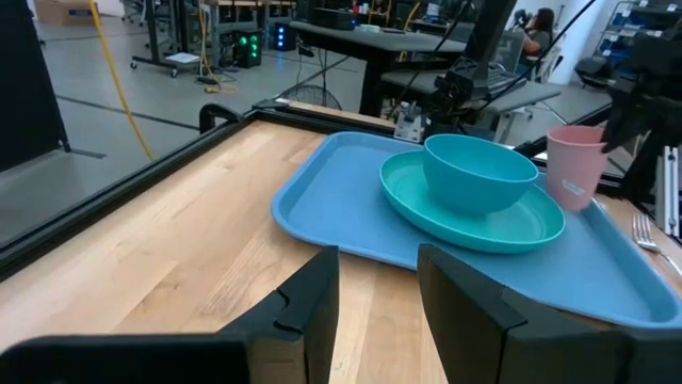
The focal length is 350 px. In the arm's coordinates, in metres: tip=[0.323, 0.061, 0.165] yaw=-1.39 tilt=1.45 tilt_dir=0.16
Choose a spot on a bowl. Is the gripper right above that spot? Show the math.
Bowl: pixel (472, 179)
Where the gripper would land: below the picture
Gap right in the picture ~ 0.156 m
Gap up in the picture ~ 0.289 m
Picture right, in the arm's axes = (cos(yaw), sin(yaw)) = (cos(-1.39), sin(-1.39)) = (0.180, -0.984)
Picture up, in the arm's axes = (-sin(yaw), cos(yaw)) = (0.984, 0.180)
Move = gap right * picture right + gap up * picture up = 0.156 * (0.180, -0.984) + 0.289 * (0.984, 0.180) = (0.312, -0.101) m
New position = tip + move = (0.323, 0.061) + (0.312, -0.101) = (0.635, -0.040) m
Length of the move = sqrt(0.312**2 + (-0.101)**2) = 0.328 m
Lined up (within 0.02 m)? 0.328 >= 0.02, so no
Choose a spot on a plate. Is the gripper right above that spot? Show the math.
Plate: pixel (509, 230)
Where the gripper would land: below the picture
Gap right in the picture ~ 0.233 m
Gap up in the picture ~ 0.298 m
Picture right, in the arm's axes = (cos(yaw), sin(yaw)) = (cos(-1.39), sin(-1.39)) = (0.180, -0.984)
Picture up, in the arm's axes = (-sin(yaw), cos(yaw)) = (0.984, 0.180)
Move = gap right * picture right + gap up * picture up = 0.233 * (0.180, -0.984) + 0.298 * (0.984, 0.180) = (0.335, -0.176) m
New position = tip + move = (0.323, 0.061) + (0.335, -0.176) = (0.658, -0.115) m
Length of the move = sqrt(0.335**2 + (-0.176)**2) = 0.378 m
Lined up (within 0.02 m)? 0.378 >= 0.02, so no
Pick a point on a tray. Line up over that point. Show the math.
Tray: pixel (586, 275)
Where the gripper would land: below the picture
Gap right in the picture ~ 0.304 m
Gap up in the picture ~ 0.231 m
Picture right, in the arm's axes = (cos(yaw), sin(yaw)) = (cos(-1.39), sin(-1.39)) = (0.180, -0.984)
Picture up, in the arm's axes = (-sin(yaw), cos(yaw)) = (0.984, 0.180)
Move = gap right * picture right + gap up * picture up = 0.304 * (0.180, -0.984) + 0.231 * (0.984, 0.180) = (0.282, -0.258) m
New position = tip + move = (0.323, 0.061) + (0.282, -0.258) = (0.605, -0.197) m
Length of the move = sqrt(0.282**2 + (-0.258)**2) = 0.382 m
Already lined up (within 0.02 m)? 0.382 >= 0.02, so no
